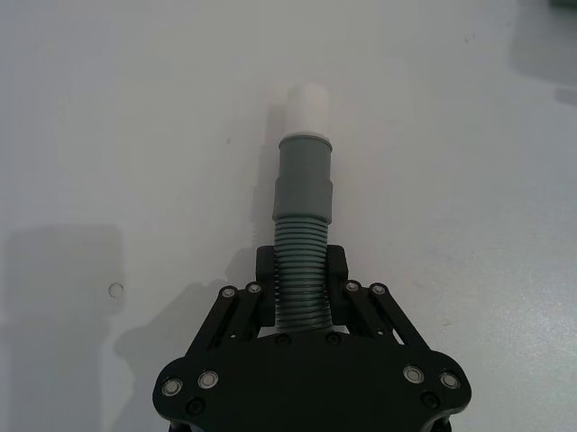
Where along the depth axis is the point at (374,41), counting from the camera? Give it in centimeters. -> 18.6 cm
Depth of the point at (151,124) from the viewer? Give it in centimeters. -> 18.1 cm
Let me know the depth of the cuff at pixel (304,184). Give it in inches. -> 6.1 in
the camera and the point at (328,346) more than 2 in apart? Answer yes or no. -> Yes
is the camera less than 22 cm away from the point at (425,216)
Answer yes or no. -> Yes
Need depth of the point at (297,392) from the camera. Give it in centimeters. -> 9.0 cm
